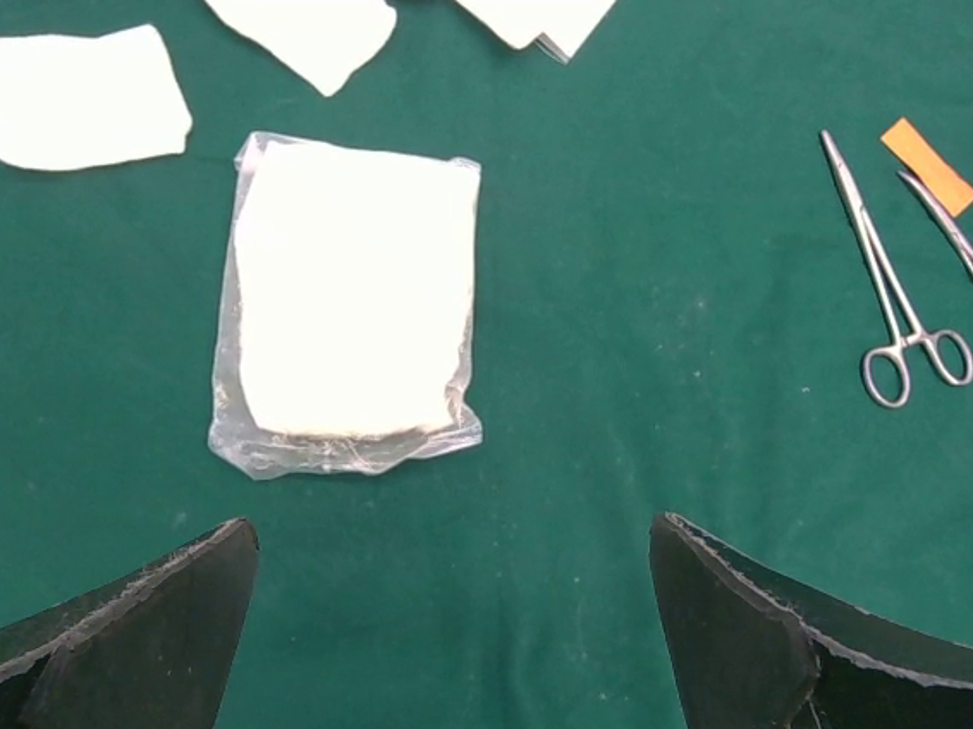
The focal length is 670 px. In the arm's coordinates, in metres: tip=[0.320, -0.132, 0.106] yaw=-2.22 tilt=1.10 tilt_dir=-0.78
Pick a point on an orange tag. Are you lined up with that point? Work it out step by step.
Orange tag: at (901, 138)
Going straight down, the gripper lands at: (400, 549)
Error right in the image: about 0.254 m
Error up in the image: about 0.211 m
Image right, in the arm's axes = (cos(yaw), sin(yaw)) = (cos(-2.22), sin(-2.22)) = (-0.605, -0.797)
Image up, in the arm's axes = (-sin(yaw), cos(yaw)) = (0.797, -0.605)
Move = error right * image right + error up * image up = 0.254 * (-0.605, -0.797) + 0.211 * (0.797, -0.605) = (0.014, -0.330) m
New position = tip + move = (0.320, -0.132) + (0.014, -0.330) = (0.334, -0.462) m
Length of the move = sqrt(0.014^2 + (-0.330)^2) = 0.330 m
Lined up (within 0.02 m)? 0.330 >= 0.02, so no
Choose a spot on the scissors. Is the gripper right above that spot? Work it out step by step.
Scissors: at (917, 336)
Going straight down, the gripper lands at: (400, 549)
Error right in the image: about 0.243 m
Error up in the image: about 0.102 m
Image right, in the arm's axes = (cos(yaw), sin(yaw)) = (cos(-2.22), sin(-2.22)) = (-0.605, -0.797)
Image up, in the arm's axes = (-sin(yaw), cos(yaw)) = (0.797, -0.605)
Move = error right * image right + error up * image up = 0.243 * (-0.605, -0.797) + 0.102 * (0.797, -0.605) = (-0.066, -0.255) m
New position = tip + move = (0.320, -0.132) + (-0.066, -0.255) = (0.254, -0.387) m
Length of the move = sqrt((-0.066)^2 + (-0.255)^2) = 0.263 m
Lined up (within 0.02 m)? 0.263 >= 0.02, so no
